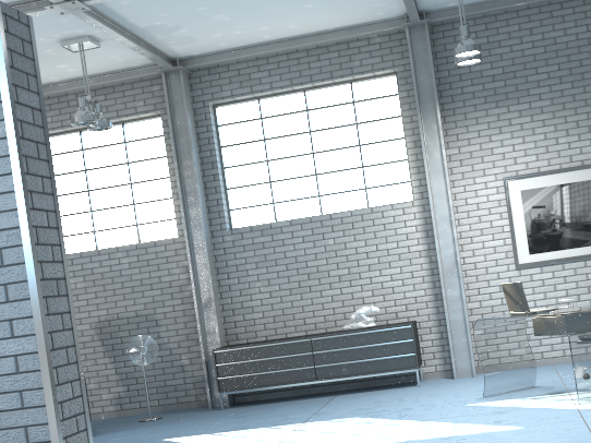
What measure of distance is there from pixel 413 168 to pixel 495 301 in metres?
1.74

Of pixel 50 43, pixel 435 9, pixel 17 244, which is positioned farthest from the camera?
pixel 435 9

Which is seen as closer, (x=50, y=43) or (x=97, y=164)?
(x=50, y=43)

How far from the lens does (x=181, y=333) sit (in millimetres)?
11346

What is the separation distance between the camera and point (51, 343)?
12.8 feet

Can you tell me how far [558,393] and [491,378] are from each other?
65 cm

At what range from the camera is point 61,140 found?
11964mm

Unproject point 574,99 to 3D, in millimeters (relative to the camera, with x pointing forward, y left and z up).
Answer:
(10553, -3022, 1313)

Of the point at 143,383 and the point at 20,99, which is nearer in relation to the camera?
the point at 20,99

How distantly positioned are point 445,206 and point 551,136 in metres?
1.38

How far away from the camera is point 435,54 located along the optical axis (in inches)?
428

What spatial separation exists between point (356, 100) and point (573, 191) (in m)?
2.65

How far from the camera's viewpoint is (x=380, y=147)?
11.2 meters

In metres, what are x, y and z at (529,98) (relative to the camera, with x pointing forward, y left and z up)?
(10.65, -2.56, 1.33)

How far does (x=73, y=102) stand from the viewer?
11.7 meters

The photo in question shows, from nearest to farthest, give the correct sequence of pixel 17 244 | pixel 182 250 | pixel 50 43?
pixel 17 244 → pixel 50 43 → pixel 182 250

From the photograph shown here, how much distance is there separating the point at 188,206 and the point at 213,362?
5.94 feet

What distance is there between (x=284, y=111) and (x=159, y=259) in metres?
2.26

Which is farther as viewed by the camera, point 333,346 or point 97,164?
point 97,164

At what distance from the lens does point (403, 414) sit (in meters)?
8.30

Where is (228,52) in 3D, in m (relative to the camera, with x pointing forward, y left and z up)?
(11.15, 0.75, 1.89)

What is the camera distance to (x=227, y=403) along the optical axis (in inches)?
429

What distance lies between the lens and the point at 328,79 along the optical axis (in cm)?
1111
